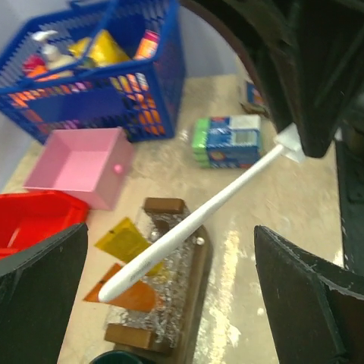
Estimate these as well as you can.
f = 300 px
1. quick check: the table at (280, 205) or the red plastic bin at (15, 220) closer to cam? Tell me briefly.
The closer one is the table.
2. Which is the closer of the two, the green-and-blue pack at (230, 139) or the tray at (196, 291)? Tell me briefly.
The tray is nearer.
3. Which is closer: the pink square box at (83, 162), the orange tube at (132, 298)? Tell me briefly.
Looks like the orange tube.
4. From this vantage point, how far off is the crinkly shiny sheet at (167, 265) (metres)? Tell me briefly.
Maybe 0.377 metres.
